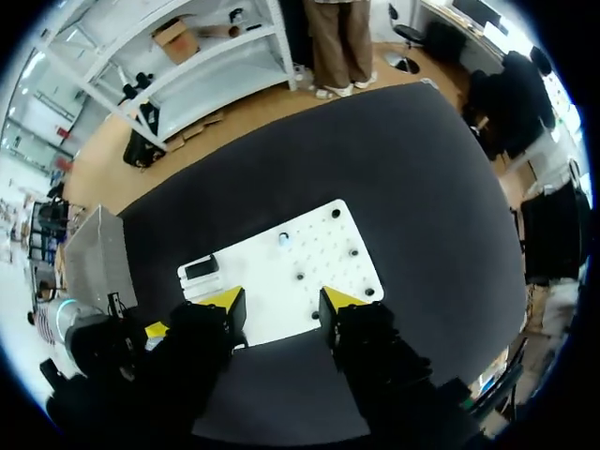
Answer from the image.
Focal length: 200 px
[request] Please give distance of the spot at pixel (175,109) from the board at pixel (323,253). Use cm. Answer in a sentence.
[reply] distance from the spot at pixel (175,109) to the board at pixel (323,253) is roughly 165.9 cm
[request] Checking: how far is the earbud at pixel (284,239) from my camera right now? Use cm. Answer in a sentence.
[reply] The distance between the lens and the earbud at pixel (284,239) is 27.6 cm.
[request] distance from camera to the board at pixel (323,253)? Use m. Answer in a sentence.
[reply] Looking through the camera, the board at pixel (323,253) is about 0.271 m away.
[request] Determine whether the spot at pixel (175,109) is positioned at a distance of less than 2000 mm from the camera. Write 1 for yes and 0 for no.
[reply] 1
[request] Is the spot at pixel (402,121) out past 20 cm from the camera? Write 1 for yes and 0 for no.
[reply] 1
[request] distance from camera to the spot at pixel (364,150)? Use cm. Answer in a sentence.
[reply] The distance between the lens and the spot at pixel (364,150) is 30.3 cm.
